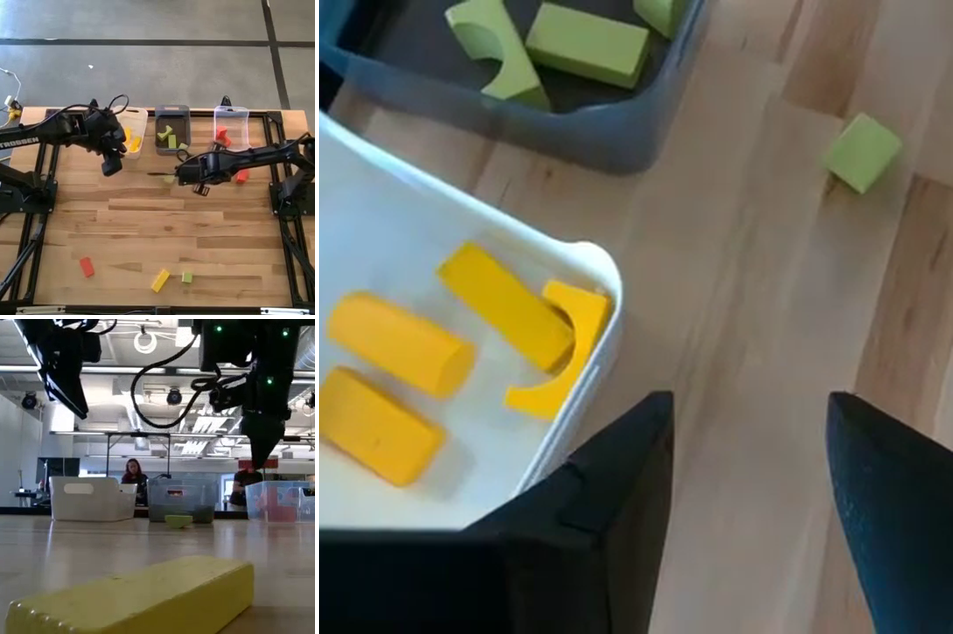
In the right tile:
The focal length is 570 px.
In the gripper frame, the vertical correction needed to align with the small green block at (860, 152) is 37mm up.
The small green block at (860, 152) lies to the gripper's right.
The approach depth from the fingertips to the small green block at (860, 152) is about 216mm.
